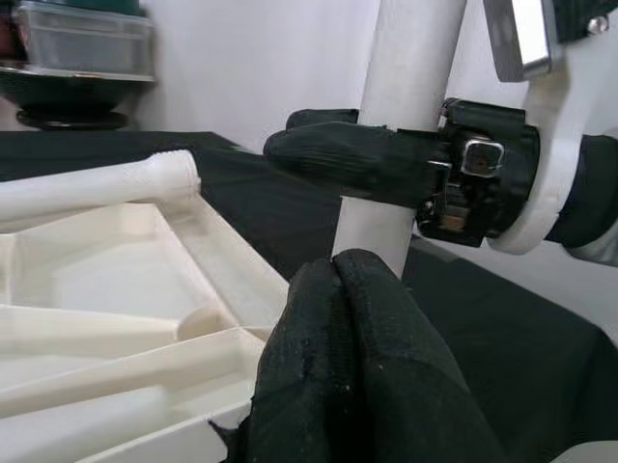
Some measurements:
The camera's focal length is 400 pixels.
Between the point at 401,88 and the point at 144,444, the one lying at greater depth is the point at 401,88.
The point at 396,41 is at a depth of 15 cm.
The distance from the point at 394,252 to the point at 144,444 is 12 cm.
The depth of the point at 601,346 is 35 cm.
